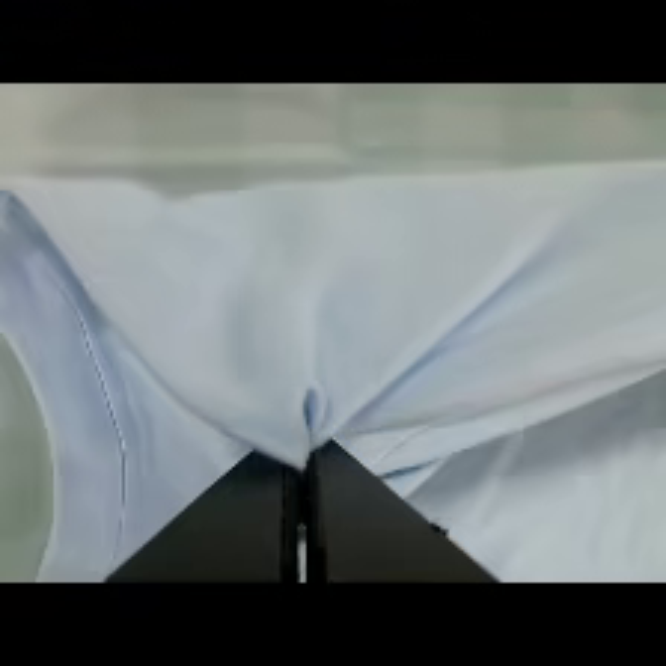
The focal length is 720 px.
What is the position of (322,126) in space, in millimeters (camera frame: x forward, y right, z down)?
(273, 5, -83)

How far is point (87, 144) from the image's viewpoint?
239 mm

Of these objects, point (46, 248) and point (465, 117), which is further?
point (465, 117)

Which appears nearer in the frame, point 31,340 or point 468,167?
point 31,340

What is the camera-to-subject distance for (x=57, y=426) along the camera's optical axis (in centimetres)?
24.3

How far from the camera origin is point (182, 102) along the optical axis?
0.820ft

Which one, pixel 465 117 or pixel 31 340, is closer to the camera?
pixel 31 340

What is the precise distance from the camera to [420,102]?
11.37 inches

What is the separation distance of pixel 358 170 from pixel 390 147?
0.060 feet

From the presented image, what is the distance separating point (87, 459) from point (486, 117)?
0.211 meters

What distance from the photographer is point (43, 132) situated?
0.232 metres

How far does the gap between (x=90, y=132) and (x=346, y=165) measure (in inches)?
3.78

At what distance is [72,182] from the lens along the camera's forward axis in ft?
0.778

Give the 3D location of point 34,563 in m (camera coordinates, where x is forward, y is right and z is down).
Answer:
(0.247, -0.096, 0.076)

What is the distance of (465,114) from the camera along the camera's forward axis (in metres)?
0.298

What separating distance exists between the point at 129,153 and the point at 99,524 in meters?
0.130

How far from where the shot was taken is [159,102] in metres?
0.247

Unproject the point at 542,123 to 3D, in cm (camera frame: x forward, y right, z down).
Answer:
(31.5, 10.2, -9.8)

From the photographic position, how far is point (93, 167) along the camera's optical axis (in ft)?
0.788

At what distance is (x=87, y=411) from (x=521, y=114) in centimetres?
21.8

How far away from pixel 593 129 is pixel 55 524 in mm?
282
